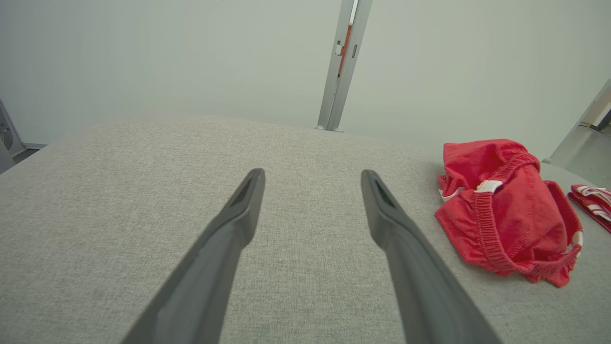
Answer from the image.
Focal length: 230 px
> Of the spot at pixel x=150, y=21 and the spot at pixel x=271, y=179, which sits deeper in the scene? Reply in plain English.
The spot at pixel x=150, y=21 is farther.
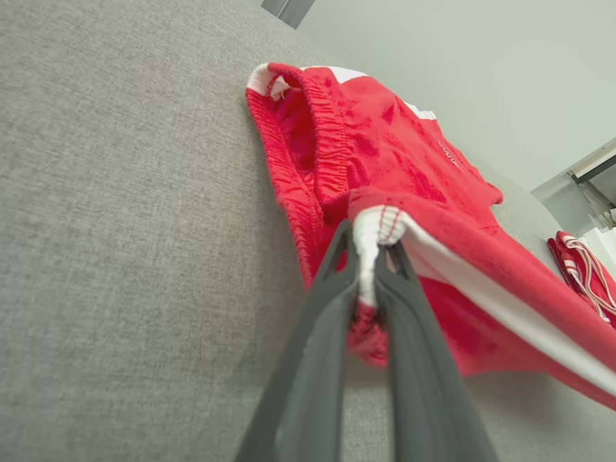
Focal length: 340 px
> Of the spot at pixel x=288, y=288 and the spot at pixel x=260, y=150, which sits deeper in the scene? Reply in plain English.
The spot at pixel x=260, y=150 is farther.
